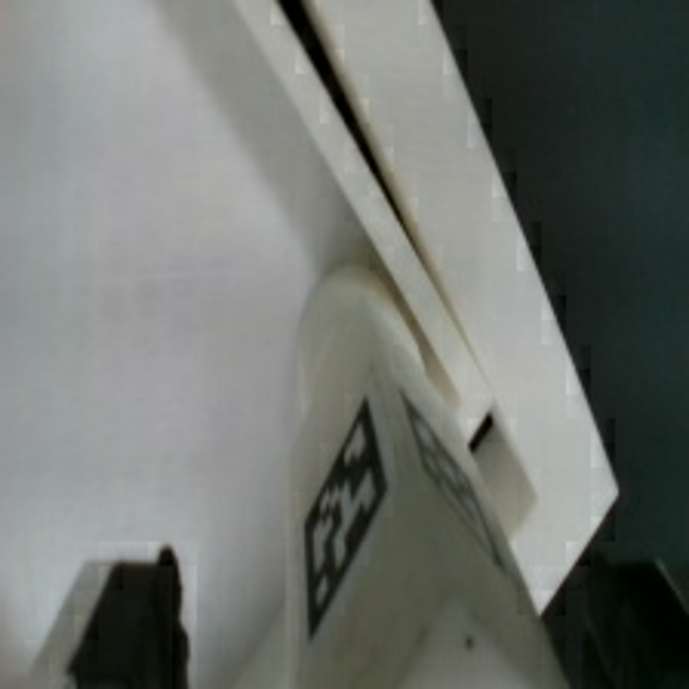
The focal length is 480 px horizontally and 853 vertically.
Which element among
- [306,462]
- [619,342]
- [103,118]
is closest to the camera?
[306,462]

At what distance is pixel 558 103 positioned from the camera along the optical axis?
153mm

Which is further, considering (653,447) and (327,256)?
(653,447)

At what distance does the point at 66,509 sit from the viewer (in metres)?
0.15

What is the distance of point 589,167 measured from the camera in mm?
159

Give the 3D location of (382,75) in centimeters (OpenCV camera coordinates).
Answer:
(0.8, -3.5, 11.4)

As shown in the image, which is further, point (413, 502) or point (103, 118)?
point (103, 118)

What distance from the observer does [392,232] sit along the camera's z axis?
0.396 feet

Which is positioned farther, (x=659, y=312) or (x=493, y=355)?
(x=659, y=312)

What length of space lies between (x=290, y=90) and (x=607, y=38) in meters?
0.10

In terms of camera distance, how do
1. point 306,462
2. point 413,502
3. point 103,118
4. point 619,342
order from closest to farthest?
point 413,502 → point 306,462 → point 103,118 → point 619,342

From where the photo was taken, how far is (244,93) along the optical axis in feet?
0.44

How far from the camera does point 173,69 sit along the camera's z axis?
131 millimetres

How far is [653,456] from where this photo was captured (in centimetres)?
18.5

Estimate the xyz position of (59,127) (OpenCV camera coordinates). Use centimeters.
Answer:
(-7.7, -3.1, 12.9)

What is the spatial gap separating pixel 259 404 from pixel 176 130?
0.05 meters

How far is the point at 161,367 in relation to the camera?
0.476ft

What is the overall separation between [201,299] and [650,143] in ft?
0.48

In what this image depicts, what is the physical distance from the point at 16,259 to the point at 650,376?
8.13 inches

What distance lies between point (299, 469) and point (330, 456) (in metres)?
0.01

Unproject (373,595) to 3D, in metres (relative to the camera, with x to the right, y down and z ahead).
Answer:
(0.003, 0.021, 0.069)

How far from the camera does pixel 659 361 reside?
0.18 m

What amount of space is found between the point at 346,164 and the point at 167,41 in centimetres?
5.4
